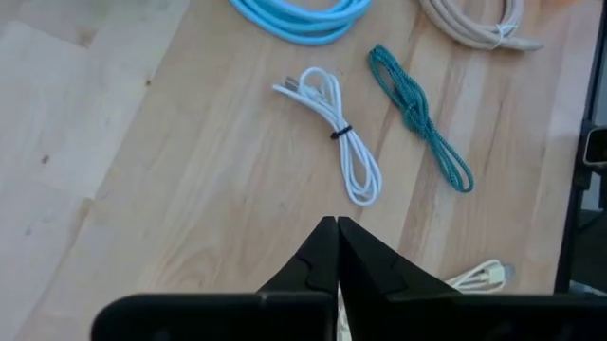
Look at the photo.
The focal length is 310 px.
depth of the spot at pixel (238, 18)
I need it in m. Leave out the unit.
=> 0.251
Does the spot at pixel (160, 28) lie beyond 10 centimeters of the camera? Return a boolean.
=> true
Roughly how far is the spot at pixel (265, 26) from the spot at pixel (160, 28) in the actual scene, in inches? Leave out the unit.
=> 3.2
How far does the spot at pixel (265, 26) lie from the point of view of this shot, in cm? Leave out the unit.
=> 25.2
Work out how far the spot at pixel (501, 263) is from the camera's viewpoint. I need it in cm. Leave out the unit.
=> 28.7
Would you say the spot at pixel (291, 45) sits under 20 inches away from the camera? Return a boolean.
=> true
